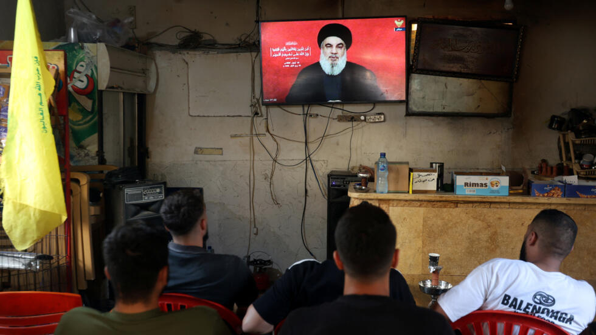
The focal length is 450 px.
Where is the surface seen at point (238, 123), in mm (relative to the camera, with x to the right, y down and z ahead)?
(-666, -494, 5027)

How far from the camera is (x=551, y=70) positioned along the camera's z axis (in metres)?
4.73

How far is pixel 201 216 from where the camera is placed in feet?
7.00

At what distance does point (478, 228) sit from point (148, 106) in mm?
3652

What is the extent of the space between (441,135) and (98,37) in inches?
143

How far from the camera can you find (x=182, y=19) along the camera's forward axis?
500 centimetres

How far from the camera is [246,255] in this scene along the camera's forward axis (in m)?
5.12

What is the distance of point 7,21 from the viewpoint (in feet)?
13.5

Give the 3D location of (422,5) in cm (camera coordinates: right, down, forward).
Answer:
(131, -170, 475)

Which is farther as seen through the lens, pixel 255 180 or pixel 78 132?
pixel 255 180

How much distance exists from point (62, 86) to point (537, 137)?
14.8 feet

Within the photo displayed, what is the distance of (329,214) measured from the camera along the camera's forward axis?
4.66 m

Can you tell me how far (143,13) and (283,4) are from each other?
1.56m

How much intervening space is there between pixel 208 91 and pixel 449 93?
261 centimetres

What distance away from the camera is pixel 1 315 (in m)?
1.77

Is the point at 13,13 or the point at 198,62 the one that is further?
the point at 198,62

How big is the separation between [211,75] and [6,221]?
279 cm

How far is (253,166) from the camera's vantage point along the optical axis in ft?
16.6

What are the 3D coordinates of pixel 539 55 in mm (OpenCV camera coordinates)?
(2525, -1175, 4723)

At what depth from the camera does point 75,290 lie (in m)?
3.61
